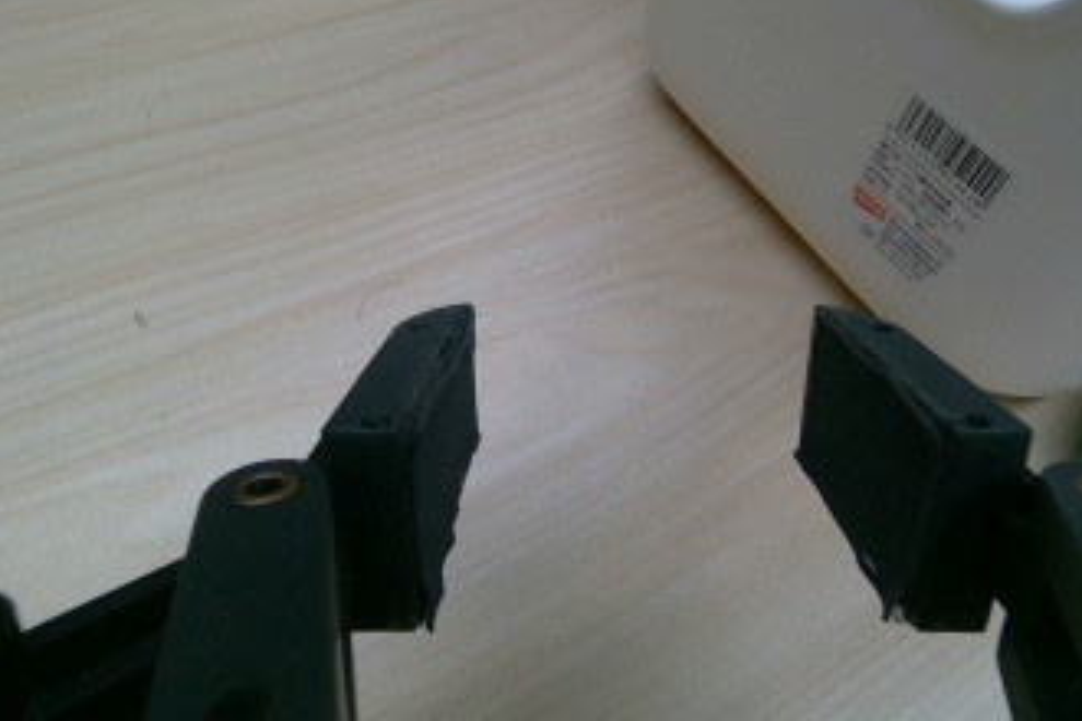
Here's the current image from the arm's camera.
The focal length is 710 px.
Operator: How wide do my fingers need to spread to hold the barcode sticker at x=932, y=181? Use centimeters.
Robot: 2.6 cm
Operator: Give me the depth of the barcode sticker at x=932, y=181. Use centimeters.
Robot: 14.2 cm
